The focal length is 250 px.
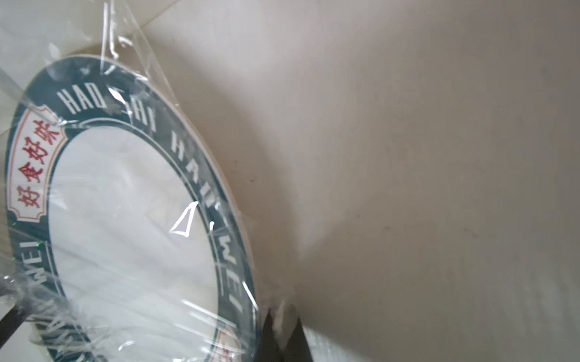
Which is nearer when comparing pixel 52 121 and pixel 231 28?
pixel 231 28

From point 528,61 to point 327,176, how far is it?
0.06 m

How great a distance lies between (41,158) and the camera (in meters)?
0.13

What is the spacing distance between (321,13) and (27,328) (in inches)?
10.68

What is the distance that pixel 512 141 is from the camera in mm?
68

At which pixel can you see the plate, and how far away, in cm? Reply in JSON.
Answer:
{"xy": [131, 229], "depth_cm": 11.4}

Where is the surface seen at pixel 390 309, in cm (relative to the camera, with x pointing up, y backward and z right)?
(-4.0, -8.5, 3.3)

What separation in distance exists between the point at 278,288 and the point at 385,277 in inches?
1.57

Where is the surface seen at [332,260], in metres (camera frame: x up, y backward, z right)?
(-0.026, -0.089, 0.015)

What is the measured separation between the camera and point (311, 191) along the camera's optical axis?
0.09 metres

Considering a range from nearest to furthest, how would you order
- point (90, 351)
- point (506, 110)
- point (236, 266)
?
point (506, 110) → point (236, 266) → point (90, 351)

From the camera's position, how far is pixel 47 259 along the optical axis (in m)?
0.15

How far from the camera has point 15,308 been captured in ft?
0.57

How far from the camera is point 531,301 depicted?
0.07 metres

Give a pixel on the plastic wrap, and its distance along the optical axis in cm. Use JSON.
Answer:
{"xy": [127, 39], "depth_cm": 9.7}

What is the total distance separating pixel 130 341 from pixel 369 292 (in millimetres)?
129

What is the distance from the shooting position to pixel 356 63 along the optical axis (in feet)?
0.25

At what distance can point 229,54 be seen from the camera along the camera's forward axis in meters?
0.09

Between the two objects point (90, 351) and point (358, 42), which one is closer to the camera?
point (358, 42)
